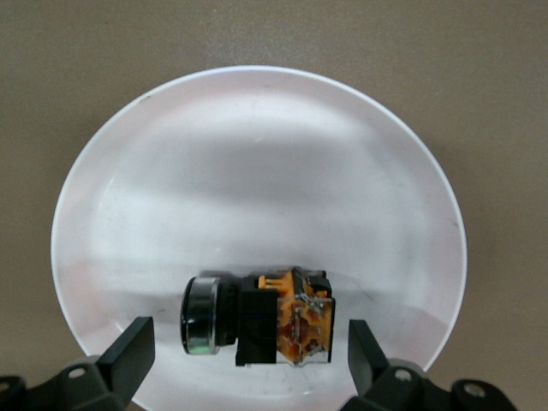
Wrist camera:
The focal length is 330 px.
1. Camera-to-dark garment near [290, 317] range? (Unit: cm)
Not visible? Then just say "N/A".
N/A
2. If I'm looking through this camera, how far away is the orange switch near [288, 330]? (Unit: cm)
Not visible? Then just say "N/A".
It's roughly 14.5 cm from the lens.
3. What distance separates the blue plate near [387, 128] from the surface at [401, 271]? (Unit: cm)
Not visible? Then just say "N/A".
N/A
